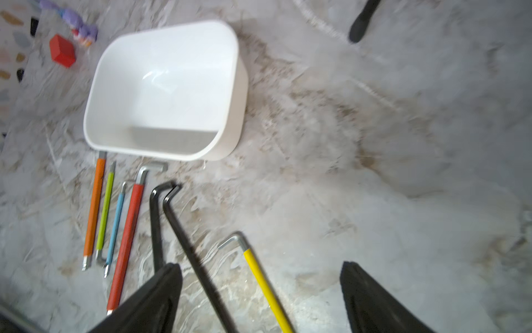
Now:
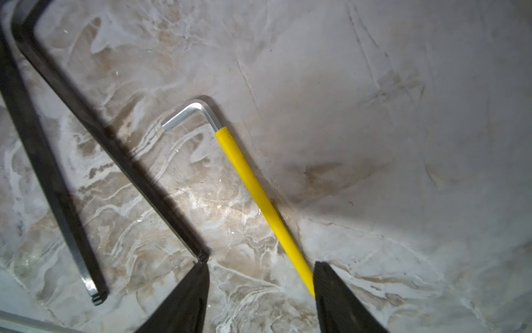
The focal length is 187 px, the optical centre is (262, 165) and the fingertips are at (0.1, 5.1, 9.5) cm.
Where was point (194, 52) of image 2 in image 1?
[235, 210]
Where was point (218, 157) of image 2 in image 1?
[245, 266]
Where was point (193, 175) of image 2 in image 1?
[231, 277]
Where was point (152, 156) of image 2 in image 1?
[211, 264]
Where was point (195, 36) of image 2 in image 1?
[236, 203]
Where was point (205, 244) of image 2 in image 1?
[235, 328]
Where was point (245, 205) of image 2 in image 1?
[260, 299]
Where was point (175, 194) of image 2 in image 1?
[220, 289]
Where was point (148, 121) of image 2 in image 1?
[211, 244]
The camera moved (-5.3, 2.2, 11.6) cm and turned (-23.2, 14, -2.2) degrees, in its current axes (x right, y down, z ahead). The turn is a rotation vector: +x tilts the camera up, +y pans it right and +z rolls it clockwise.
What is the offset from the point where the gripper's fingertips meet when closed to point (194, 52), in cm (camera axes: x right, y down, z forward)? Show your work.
Same point in image 1: (235, 210)
Lens distortion: small, but non-square pixels can throw off triangulation
Depth ≈ 12.2 cm
Right of the camera ≈ -4.4 cm
Down from the camera ≈ -6.9 cm
From the fingertips = (right, down, depth) - fingertips = (-4.4, -6.9, 12.2) - (0.1, 5.1, 9.5) = (-4.5, -12.0, 2.7) cm
Would the fingertips close on that exact spot? no
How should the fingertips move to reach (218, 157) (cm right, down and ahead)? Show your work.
Same point in image 1: (245, 266)
Lens distortion: small, but non-square pixels can throw off triangulation
Depth ≈ 13.5 cm
Right of the camera = (x - centre x) × depth / focal length = (218 - 262) × 13.5 / 187 = -3.2 cm
Down from the camera = (y - centre y) × depth / focal length = (157 - 165) × 13.5 / 187 = -0.6 cm
From the fingertips = (right, down, depth) - fingertips = (-3.2, -0.6, 13.5) - (0.1, 5.1, 9.5) = (-3.3, -5.7, 4.0) cm
Would the fingertips close on that exact spot? no
